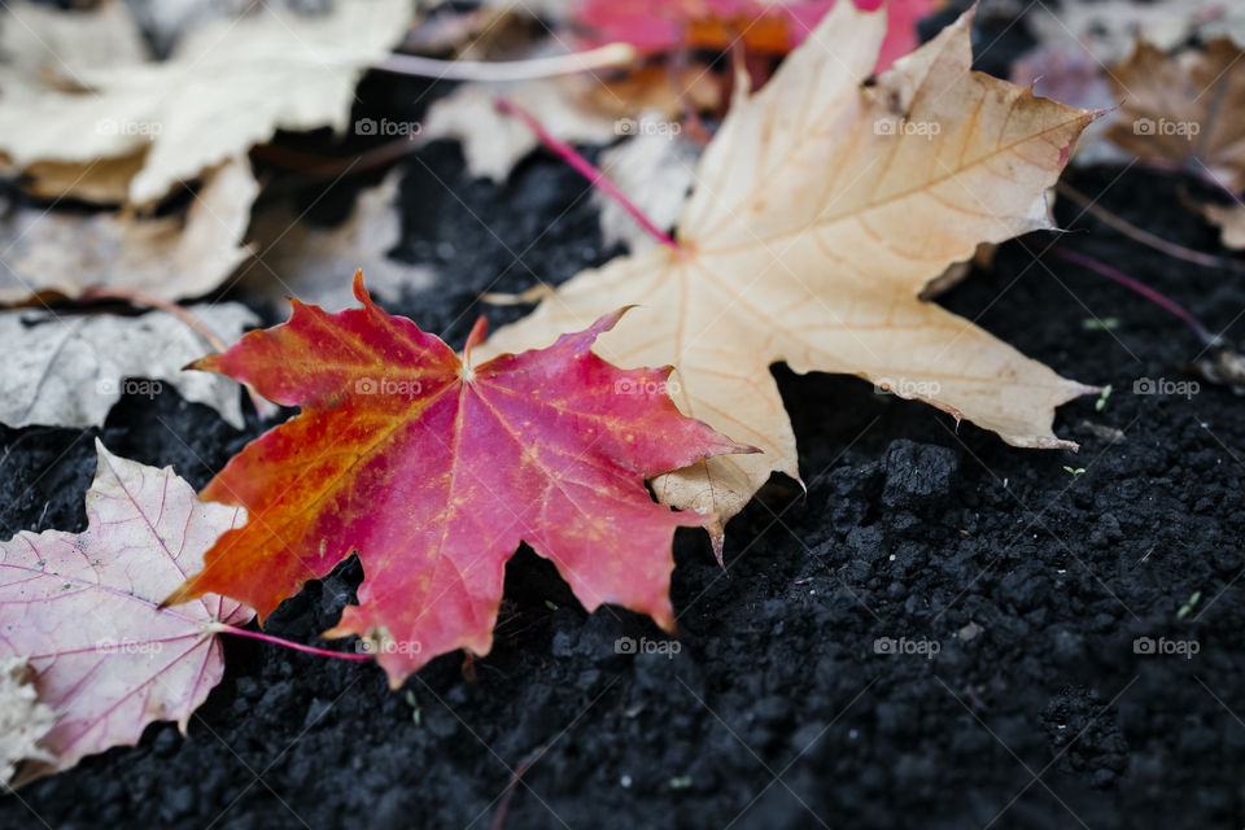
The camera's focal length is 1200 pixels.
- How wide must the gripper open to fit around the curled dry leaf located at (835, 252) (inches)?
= 5.0
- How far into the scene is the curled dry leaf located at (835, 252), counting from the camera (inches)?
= 11.0
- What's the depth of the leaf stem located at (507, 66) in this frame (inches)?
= 15.6
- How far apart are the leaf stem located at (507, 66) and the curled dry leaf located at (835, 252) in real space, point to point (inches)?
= 6.5
